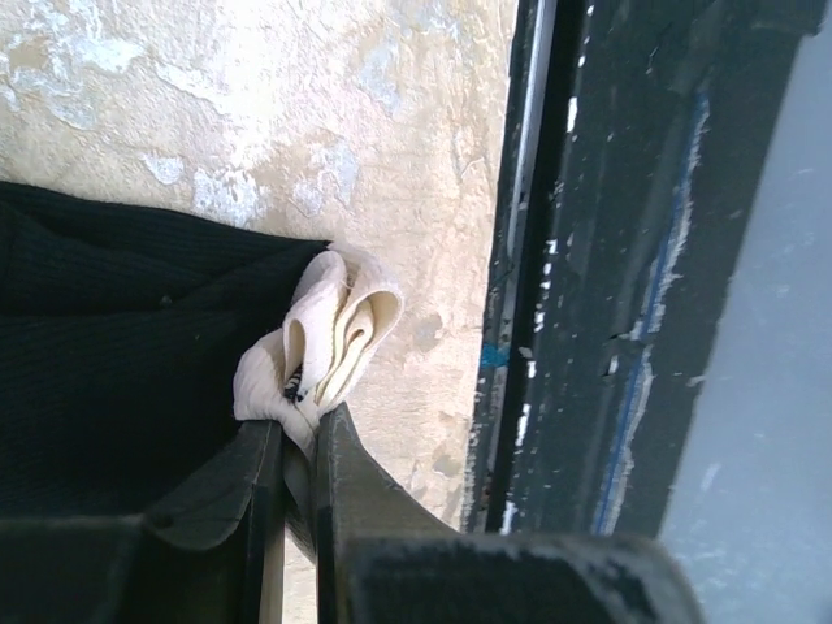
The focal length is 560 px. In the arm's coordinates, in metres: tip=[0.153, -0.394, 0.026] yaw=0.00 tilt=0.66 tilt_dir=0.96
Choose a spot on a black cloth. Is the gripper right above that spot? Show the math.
Black cloth: pixel (18, 324)
Where the gripper would land: (284, 381)
Error right in the image ≈ -0.064 m
Error up in the image ≈ 0.031 m
Image right, in the arm's axes = (cos(yaw), sin(yaw)) = (cos(0.00), sin(0.00)) = (1.000, 0.000)
Image up, in the arm's axes = (-sin(yaw), cos(yaw)) = (0.000, 1.000)
Move = error right × image right + error up × image up = -0.064 × (1.000, 0.000) + 0.031 × (0.000, 1.000) = (-0.064, 0.031) m
Goal = tip + move = (0.153, -0.394) + (-0.064, 0.031) = (0.089, -0.363) m
Length of the move = √((-0.064)² + 0.031²) = 0.071 m
Lined up (within 0.02 m)? 0.071 ≥ 0.02, so no
